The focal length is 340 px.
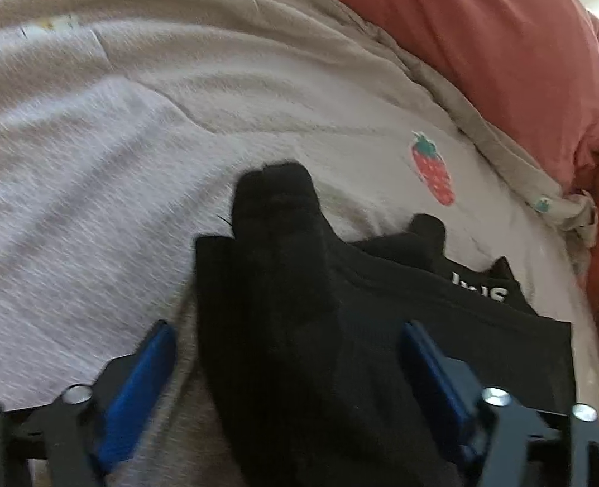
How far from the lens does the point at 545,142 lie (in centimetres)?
37.1

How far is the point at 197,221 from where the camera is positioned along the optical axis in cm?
13.2

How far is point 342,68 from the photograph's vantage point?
0.821 ft

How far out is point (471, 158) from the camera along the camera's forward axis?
0.351 m

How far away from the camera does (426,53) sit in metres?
0.323

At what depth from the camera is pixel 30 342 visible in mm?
81

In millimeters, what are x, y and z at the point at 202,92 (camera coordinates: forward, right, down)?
(161, -49, -78)

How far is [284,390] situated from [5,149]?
13.5cm

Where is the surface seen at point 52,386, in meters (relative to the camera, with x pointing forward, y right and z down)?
(0.079, -0.076, 0.045)

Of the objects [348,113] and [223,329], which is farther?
[348,113]

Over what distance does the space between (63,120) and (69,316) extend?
0.266 ft

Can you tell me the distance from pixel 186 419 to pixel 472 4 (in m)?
0.404

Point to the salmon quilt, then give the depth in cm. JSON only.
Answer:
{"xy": [481, 23], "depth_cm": 26.9}

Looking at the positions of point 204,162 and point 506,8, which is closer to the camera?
point 204,162

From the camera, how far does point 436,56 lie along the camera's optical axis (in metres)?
0.322

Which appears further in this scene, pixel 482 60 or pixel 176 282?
pixel 482 60

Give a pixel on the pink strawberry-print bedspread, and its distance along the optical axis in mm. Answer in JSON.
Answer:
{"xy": [73, 152], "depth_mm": 111}

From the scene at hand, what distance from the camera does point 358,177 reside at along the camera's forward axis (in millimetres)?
209

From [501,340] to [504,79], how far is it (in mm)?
290
